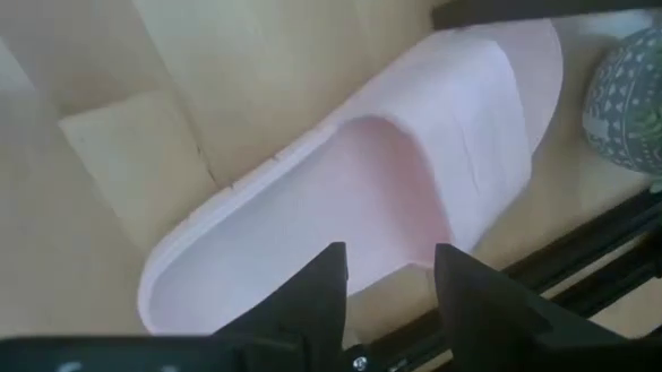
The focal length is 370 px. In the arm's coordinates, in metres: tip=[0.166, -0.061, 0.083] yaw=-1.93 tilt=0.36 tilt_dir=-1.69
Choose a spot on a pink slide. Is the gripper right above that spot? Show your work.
Pink slide: at (353, 175)
Where the gripper would land: (325, 198)
Error right in the picture ≈ 0.014 m
Error up in the picture ≈ 0.011 m
Picture right, in the arm's axes = (cos(yaw), sin(yaw)) = (cos(-1.93), sin(-1.93)) = (-0.352, -0.936)
Picture up, in the arm's axes = (-sin(yaw), cos(yaw)) = (0.936, -0.352)
Move = error right · picture right + error up · picture up = 0.014 · (-0.352, -0.936) + 0.011 · (0.936, -0.352) = (0.005, -0.017) m
Target = tip + move = (0.166, -0.061) + (0.005, -0.017) = (0.171, -0.078) m
Distance to move = √(0.005² + (-0.017)²) = 0.018 m
Lined up (within 0.02 m)? 0.018 < 0.02, so yes
